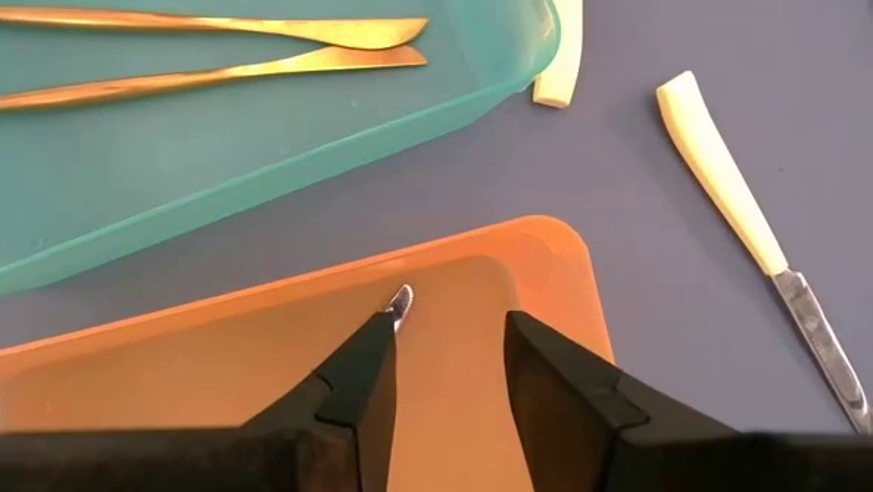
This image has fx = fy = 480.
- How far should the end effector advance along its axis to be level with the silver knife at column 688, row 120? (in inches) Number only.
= 5.7
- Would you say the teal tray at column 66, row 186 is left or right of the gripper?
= left
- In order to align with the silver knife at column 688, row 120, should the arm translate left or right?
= right
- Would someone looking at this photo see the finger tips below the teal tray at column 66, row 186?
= yep
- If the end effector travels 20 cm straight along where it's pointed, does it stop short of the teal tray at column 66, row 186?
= nope
